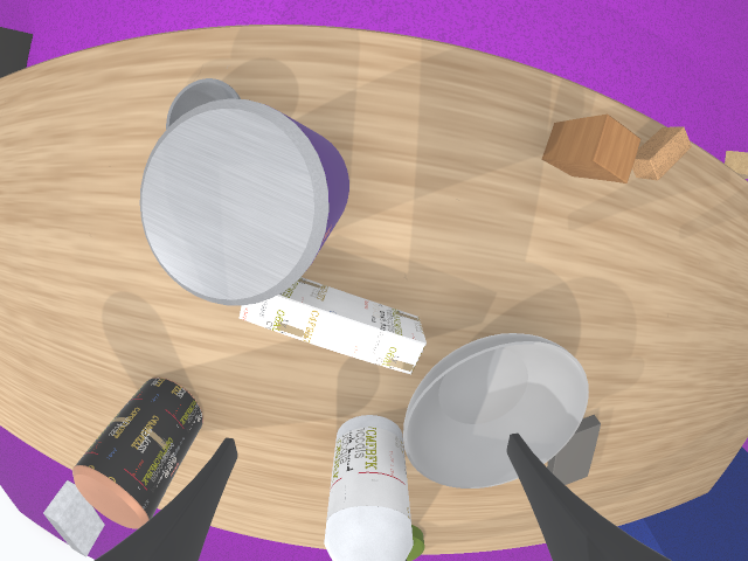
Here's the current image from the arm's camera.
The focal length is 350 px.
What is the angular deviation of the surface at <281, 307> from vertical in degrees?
90
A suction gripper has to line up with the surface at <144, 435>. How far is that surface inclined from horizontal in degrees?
90
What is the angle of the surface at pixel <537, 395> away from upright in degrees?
48
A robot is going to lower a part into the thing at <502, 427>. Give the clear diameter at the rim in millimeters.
132
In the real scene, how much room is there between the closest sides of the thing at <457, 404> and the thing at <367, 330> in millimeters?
9
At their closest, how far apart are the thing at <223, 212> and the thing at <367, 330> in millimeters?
18
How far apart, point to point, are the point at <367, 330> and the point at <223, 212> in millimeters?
115
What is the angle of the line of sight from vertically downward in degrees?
19
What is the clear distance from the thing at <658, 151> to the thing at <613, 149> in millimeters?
43
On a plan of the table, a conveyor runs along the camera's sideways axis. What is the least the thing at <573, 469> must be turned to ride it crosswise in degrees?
12
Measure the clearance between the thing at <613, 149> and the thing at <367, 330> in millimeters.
137
